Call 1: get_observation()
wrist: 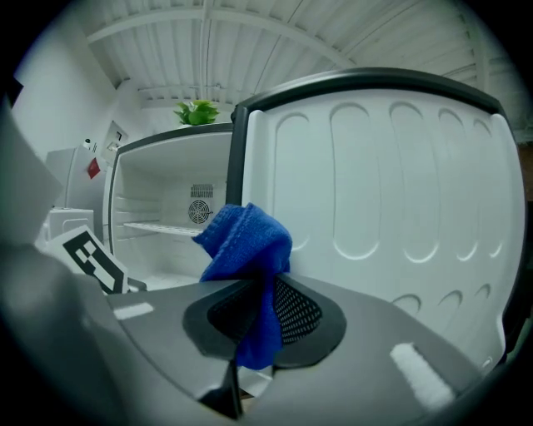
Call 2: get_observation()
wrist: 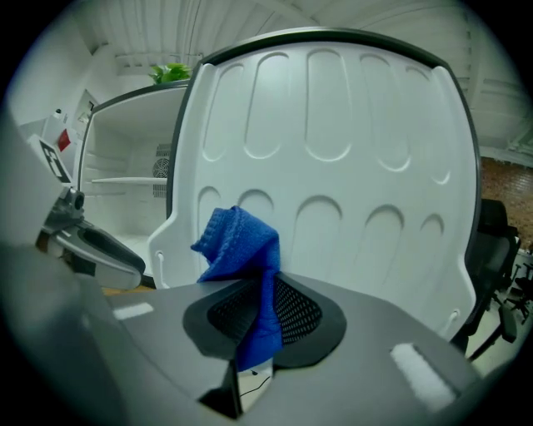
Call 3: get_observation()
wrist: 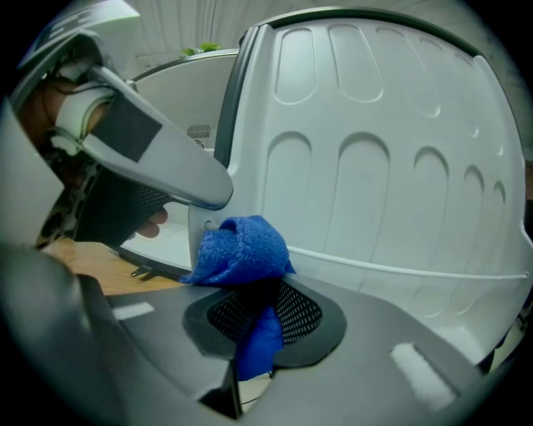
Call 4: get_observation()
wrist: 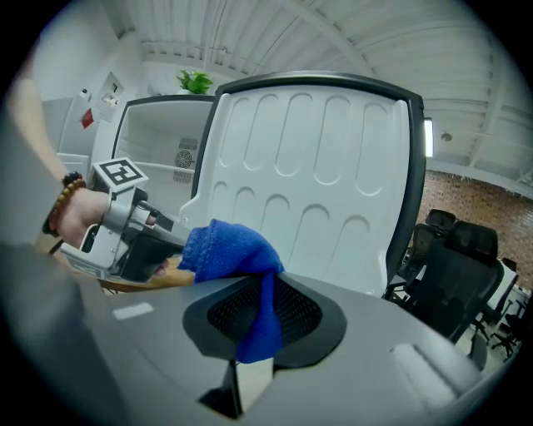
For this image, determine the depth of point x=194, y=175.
9.7 in

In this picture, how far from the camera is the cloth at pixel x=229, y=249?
3.6 in

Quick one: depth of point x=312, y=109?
6.5 in

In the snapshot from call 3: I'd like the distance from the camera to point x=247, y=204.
4.3 in

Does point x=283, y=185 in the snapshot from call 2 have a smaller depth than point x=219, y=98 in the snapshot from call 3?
Yep

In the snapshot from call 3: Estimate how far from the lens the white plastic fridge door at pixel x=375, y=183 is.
2.9 in

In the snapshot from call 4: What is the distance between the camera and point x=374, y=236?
5.8 in

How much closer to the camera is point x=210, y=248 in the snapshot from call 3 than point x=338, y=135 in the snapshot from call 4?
3.3 in

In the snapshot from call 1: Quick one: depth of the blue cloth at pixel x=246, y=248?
3.5 in

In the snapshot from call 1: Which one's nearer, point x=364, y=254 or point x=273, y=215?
Point x=364, y=254

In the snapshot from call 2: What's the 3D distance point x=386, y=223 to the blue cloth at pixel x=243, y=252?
4.9 in

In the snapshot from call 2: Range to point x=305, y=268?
4.5 in

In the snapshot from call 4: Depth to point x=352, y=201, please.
6.2 in

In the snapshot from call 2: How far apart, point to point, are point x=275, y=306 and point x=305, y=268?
1.7 in

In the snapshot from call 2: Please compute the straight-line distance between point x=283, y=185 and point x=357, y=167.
2.6 in

